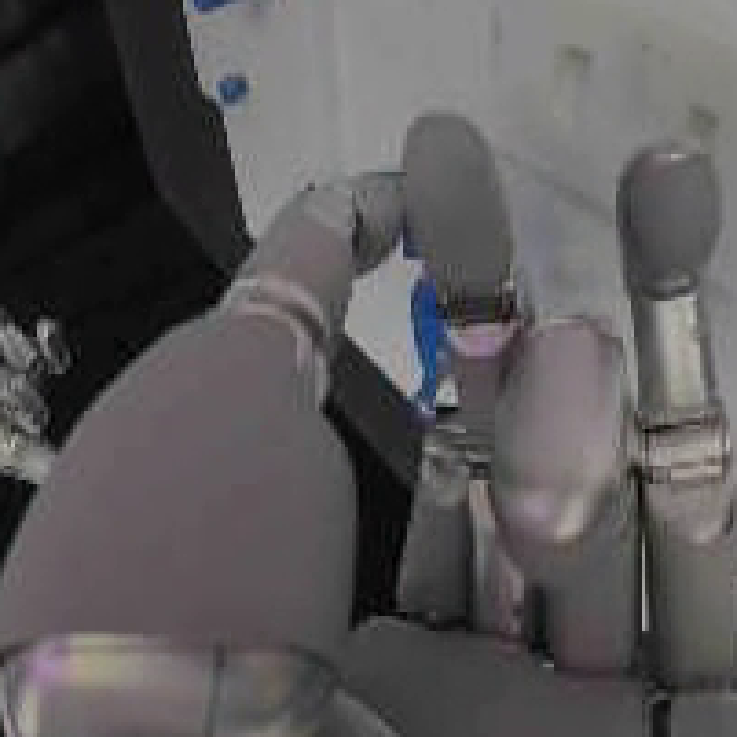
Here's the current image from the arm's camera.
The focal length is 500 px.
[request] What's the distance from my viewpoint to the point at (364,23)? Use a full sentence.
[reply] Along the camera's viewing axis, the point at (364,23) is 17.6 centimeters out.
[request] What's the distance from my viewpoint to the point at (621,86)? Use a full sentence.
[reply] Along the camera's viewing axis, the point at (621,86) is 11.0 centimeters out.
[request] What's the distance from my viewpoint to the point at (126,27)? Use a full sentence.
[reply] Along the camera's viewing axis, the point at (126,27) is 42.9 centimeters out.
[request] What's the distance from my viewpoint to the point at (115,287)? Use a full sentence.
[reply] Along the camera's viewing axis, the point at (115,287) is 108.9 centimeters out.
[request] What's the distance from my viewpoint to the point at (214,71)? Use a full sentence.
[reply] Along the camera's viewing axis, the point at (214,71) is 28.2 centimeters out.
